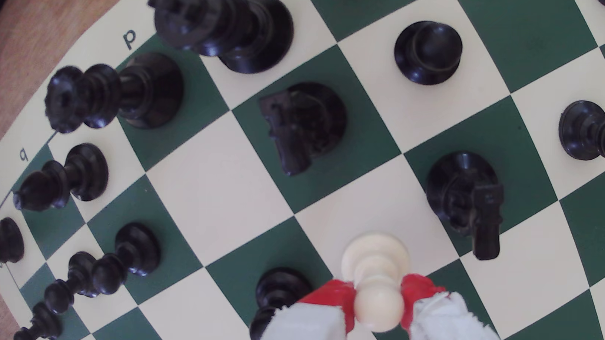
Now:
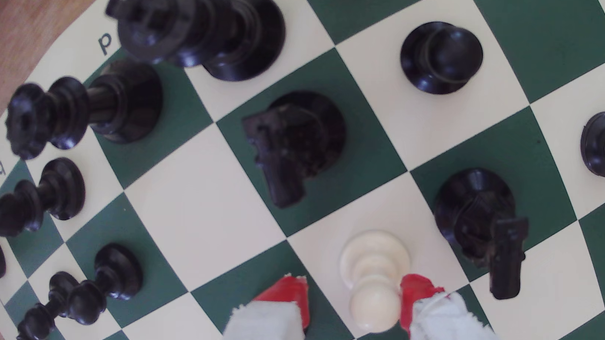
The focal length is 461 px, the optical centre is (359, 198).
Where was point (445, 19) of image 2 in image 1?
[433, 18]
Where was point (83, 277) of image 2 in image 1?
[102, 255]
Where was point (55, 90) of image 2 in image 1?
[90, 75]
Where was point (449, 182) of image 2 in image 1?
[439, 163]
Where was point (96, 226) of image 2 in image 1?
[117, 206]
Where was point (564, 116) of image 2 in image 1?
[543, 104]
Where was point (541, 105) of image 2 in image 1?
[520, 94]
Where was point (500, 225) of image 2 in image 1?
[478, 191]
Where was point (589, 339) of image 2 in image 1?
[575, 318]
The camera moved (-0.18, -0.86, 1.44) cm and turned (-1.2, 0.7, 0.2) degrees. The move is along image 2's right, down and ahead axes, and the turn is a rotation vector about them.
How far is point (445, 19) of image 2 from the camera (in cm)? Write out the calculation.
Same point in image 1: (433, 18)
Lens distortion: too large to triangulate
Depth by eye ≈ 10.5 cm
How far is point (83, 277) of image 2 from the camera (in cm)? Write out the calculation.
Same point in image 1: (102, 255)
Lens distortion: too large to triangulate
Depth by eye ≈ 12.9 cm
